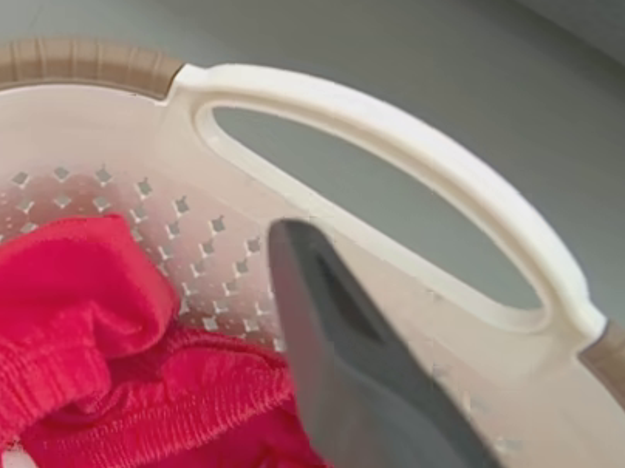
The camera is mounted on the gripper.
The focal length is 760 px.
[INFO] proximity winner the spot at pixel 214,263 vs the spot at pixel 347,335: The spot at pixel 347,335.
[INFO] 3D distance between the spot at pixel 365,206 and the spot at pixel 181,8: 15.7 centimetres.
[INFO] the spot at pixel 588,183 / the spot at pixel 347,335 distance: 38.6 centimetres.
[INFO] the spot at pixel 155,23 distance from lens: 42.0 centimetres.
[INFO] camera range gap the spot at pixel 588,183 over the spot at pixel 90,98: 24.9 centimetres.
